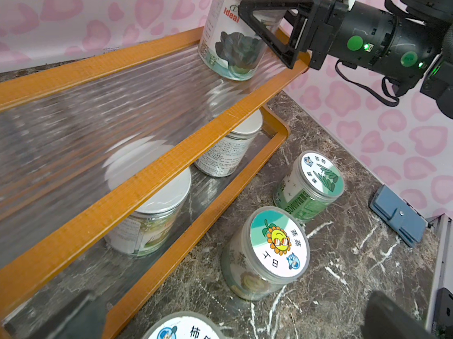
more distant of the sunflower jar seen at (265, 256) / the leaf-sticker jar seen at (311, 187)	leaf-sticker jar
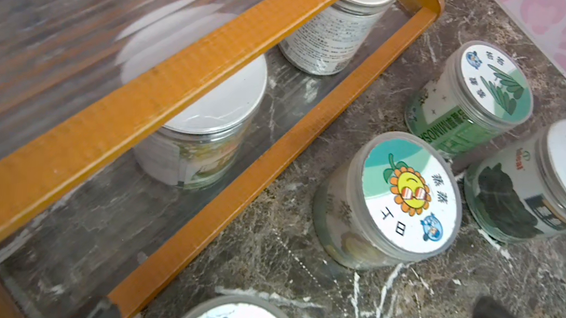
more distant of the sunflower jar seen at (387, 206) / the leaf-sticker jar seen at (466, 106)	leaf-sticker jar
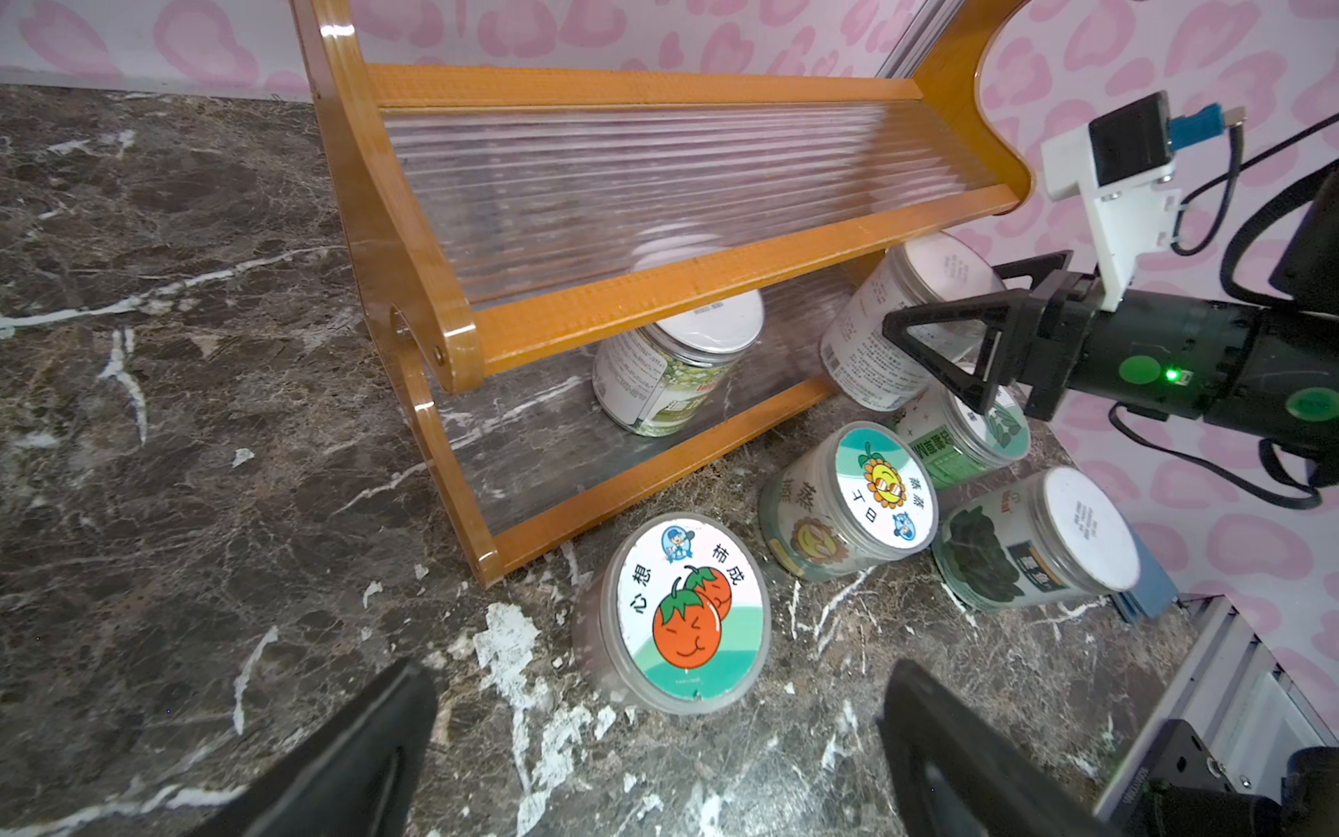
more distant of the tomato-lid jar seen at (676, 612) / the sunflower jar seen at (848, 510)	sunflower jar
